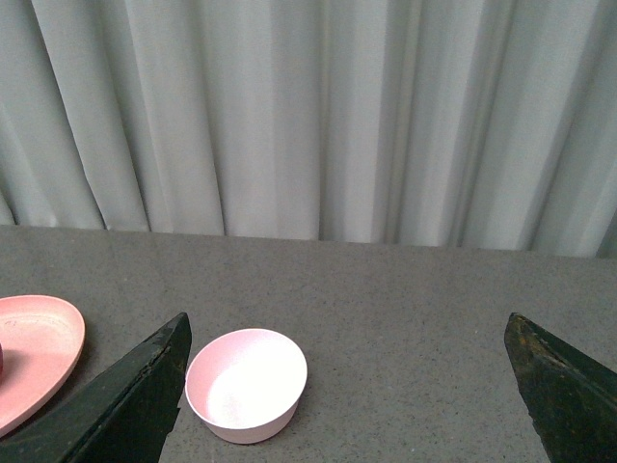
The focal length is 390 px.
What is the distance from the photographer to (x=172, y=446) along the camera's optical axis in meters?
0.373

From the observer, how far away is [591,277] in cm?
59.5

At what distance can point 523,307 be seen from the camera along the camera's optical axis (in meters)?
0.536

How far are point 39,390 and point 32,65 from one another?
0.456 metres

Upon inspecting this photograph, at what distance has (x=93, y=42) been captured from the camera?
0.537 metres

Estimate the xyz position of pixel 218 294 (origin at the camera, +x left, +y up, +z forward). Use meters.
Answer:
(0.132, -0.085, 0.561)

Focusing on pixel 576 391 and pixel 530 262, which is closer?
pixel 576 391

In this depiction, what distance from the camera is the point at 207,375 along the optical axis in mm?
419

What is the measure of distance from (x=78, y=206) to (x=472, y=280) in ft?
2.270

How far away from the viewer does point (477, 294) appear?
56.0 cm

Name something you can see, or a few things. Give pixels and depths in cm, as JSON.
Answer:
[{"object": "bowl", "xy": [246, 385], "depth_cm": 42.8}]

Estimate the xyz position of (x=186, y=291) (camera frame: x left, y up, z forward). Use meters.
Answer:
(0.181, -0.082, 0.566)

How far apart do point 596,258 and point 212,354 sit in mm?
644

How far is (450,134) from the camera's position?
0.585 meters

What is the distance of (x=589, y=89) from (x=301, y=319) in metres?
0.537

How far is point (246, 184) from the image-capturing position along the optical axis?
649 mm

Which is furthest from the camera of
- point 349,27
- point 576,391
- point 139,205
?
point 139,205

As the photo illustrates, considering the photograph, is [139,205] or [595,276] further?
[139,205]
